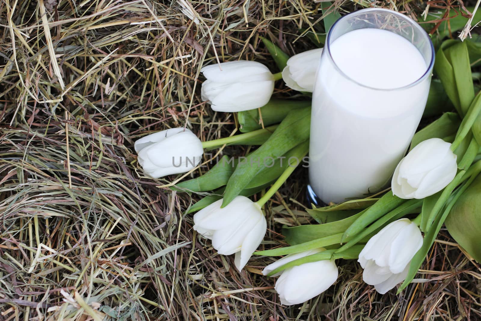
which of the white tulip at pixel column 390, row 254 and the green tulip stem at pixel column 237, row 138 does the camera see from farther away The green tulip stem.
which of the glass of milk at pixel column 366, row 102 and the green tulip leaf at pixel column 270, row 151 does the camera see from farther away The green tulip leaf.
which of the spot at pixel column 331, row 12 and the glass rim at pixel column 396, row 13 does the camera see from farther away The spot at pixel column 331, row 12.
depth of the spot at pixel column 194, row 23 47.2 cm.
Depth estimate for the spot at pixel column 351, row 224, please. 43.1 cm.
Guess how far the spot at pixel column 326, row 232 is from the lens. 45.1 cm.
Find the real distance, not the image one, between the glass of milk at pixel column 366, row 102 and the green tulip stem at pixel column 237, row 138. 14.1 cm.
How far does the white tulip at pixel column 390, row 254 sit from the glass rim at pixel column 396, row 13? 15.7 cm.
